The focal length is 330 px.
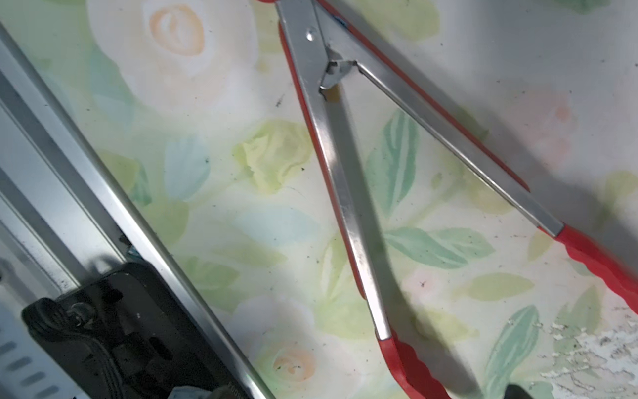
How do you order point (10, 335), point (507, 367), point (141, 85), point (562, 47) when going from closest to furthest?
point (562, 47) < point (141, 85) < point (507, 367) < point (10, 335)

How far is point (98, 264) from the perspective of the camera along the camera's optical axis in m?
0.188

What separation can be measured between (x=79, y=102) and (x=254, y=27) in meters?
0.083

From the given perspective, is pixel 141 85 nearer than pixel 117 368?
Yes

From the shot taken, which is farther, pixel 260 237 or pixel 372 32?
pixel 260 237

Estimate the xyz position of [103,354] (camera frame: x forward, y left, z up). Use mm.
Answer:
(186, 107, -74)

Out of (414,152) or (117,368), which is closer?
(414,152)

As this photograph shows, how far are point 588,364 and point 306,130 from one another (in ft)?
0.678

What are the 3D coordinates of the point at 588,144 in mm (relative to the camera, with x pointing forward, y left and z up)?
(140, -127, 24)

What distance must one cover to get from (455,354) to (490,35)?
0.518ft

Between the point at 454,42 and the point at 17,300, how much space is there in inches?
9.75

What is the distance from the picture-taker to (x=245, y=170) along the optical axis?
164 mm

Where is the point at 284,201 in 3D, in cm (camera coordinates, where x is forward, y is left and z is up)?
(16.6, 1.5, -0.1)

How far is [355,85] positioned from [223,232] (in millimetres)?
93

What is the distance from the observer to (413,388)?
0.173m

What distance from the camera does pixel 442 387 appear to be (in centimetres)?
18.7

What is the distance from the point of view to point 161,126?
162mm

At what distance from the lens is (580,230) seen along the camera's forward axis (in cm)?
15.2

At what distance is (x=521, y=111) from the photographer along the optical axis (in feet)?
0.458

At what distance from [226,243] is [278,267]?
0.028m

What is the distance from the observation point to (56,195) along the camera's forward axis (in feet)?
0.585

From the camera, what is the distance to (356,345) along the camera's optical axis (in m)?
0.188

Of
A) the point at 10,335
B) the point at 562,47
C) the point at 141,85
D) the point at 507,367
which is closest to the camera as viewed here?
the point at 562,47
